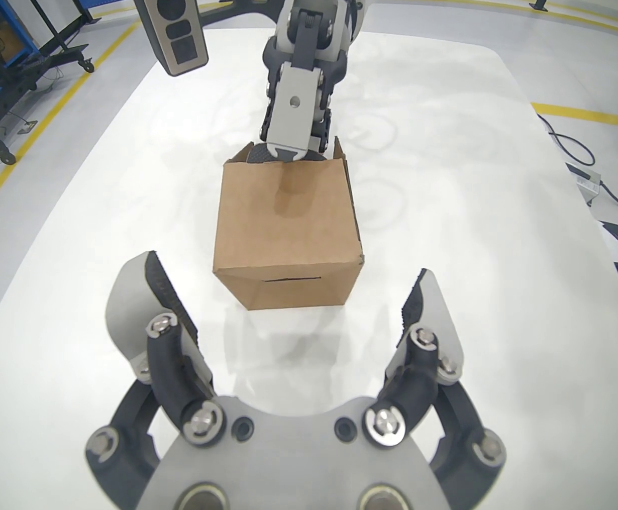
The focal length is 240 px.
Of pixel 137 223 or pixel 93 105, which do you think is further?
pixel 93 105

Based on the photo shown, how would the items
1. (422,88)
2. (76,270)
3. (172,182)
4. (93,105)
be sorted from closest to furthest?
(76,270) < (172,182) < (422,88) < (93,105)

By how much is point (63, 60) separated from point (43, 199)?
136.0 cm

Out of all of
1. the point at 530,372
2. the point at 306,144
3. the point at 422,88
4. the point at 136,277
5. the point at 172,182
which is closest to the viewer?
the point at 136,277

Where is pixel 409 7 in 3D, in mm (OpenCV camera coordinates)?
(856, -2104, 1952)

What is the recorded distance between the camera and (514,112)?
0.331m

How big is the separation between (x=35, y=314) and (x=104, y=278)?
0.224 feet

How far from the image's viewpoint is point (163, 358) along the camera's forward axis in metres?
0.065

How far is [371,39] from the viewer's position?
1.372 ft

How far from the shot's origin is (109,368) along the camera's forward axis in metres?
0.169

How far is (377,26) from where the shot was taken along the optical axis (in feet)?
5.812

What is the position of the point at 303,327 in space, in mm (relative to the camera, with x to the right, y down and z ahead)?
(-4, 57, 189)

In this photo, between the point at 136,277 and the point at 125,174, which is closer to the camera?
the point at 136,277

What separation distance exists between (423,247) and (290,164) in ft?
0.477

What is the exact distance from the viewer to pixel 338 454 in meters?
0.052

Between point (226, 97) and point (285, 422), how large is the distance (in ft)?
1.305

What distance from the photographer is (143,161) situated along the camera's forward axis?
27.4cm

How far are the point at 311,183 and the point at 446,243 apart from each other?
0.151 metres

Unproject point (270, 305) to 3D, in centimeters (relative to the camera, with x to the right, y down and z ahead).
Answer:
(-3.0, 3.9, 18.7)

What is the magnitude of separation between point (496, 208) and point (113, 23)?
3.720 m

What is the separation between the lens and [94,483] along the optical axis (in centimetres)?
13.3

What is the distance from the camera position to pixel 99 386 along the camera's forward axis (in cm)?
16.3

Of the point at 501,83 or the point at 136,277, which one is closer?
the point at 136,277
